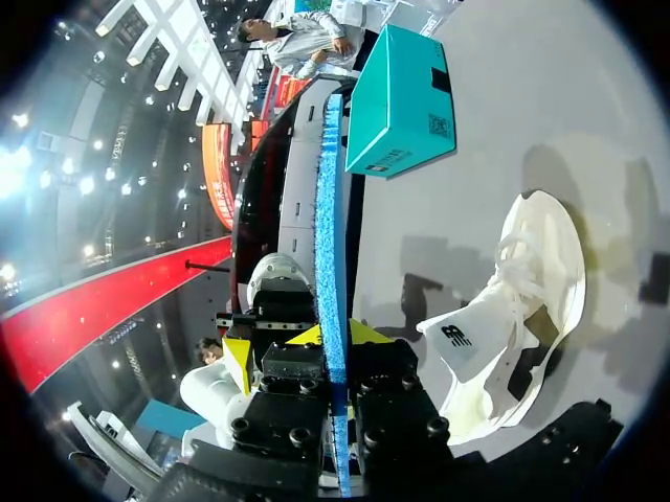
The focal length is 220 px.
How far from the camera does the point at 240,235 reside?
2581 millimetres

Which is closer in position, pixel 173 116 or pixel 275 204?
pixel 275 204

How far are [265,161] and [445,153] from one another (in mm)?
2529

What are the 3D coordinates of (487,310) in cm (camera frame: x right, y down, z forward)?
(11.5, 5.4, 14.0)

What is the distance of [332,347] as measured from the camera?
63 mm

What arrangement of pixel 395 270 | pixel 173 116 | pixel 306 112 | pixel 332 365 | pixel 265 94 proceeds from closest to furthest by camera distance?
1. pixel 332 365
2. pixel 395 270
3. pixel 306 112
4. pixel 173 116
5. pixel 265 94

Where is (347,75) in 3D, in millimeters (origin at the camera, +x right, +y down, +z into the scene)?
(94, -2311, 2484)

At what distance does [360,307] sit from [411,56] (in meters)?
0.874

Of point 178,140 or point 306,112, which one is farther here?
point 178,140

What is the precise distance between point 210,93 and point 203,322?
6.012 meters

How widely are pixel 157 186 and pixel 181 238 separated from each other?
143.1 cm

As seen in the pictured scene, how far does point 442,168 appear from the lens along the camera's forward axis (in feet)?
1.293

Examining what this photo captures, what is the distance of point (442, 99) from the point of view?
329 millimetres

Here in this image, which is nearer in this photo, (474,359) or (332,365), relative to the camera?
(332,365)

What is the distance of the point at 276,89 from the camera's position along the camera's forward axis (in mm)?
4628

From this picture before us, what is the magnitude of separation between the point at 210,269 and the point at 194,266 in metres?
0.473

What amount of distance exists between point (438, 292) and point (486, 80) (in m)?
0.401

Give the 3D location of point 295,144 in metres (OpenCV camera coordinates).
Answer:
(-0.547, -1.178, 2.511)

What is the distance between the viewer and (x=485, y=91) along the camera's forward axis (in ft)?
0.797

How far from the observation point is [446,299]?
361mm

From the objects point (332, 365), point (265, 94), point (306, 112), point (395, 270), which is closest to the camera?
point (332, 365)

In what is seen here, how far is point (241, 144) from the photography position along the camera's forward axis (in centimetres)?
453.1

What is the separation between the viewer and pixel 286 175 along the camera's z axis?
8.321 ft
